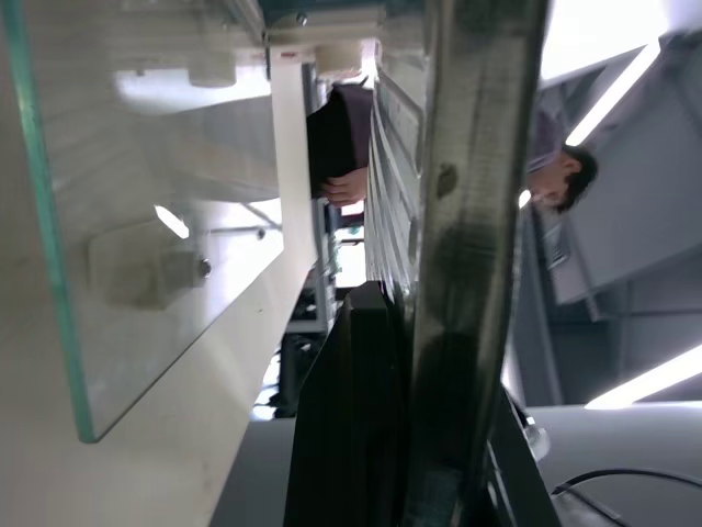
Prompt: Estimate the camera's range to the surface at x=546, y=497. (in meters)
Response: 0.062 meters

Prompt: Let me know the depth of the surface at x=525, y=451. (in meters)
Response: 0.066 meters

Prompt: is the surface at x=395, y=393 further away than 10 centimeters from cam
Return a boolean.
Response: false

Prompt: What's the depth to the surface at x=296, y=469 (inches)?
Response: 2.4 inches

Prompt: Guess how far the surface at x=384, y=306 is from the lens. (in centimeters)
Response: 7.5 centimeters

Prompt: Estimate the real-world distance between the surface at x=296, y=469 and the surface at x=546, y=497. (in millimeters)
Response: 36 millimeters

